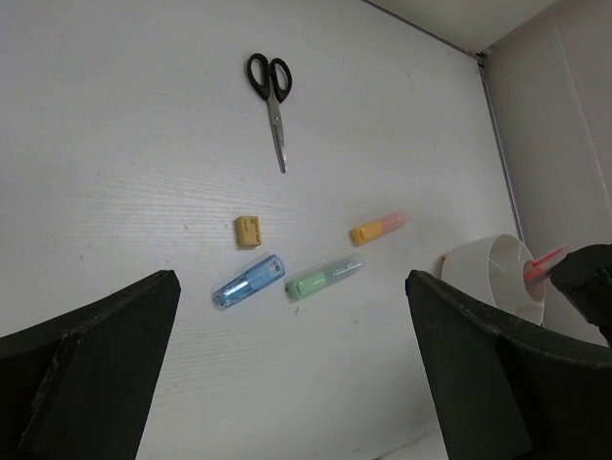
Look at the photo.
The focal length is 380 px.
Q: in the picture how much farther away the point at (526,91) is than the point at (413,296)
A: 69.5 cm.
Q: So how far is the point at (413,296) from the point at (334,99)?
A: 46.8 cm.
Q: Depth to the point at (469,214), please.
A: 69.1 cm.
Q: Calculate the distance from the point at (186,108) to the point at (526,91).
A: 76.4 cm.
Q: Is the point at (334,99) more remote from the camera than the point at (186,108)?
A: Yep.
